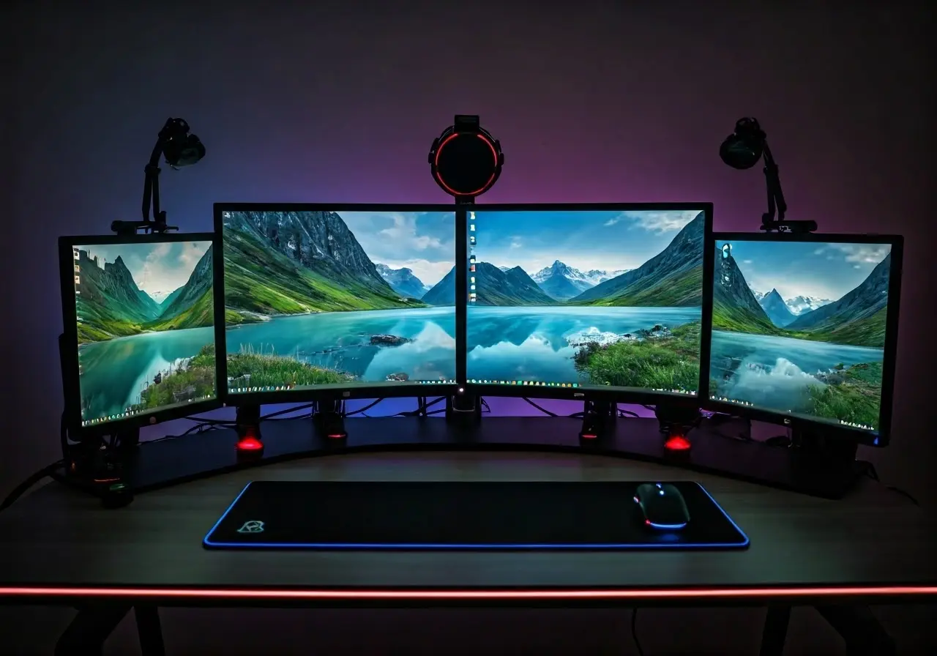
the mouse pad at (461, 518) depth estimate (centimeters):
139.1
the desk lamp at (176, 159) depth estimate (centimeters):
171.4
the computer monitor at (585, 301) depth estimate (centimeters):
174.5
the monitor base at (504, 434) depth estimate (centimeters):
177.8
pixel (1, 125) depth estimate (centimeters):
190.4
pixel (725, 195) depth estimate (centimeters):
198.9
